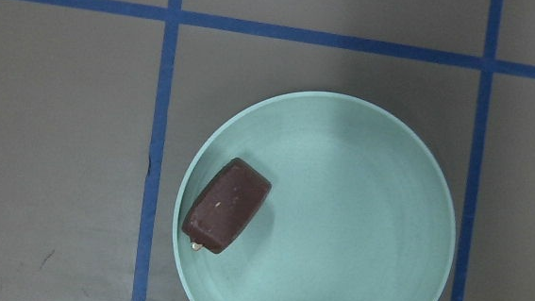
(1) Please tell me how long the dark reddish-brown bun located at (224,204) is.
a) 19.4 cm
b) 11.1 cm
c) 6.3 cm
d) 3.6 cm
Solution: c
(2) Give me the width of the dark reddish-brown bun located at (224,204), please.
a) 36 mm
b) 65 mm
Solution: a
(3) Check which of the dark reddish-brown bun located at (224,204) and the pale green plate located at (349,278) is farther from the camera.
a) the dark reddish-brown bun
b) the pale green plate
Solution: b
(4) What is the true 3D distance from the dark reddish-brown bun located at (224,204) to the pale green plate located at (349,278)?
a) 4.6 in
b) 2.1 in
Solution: a
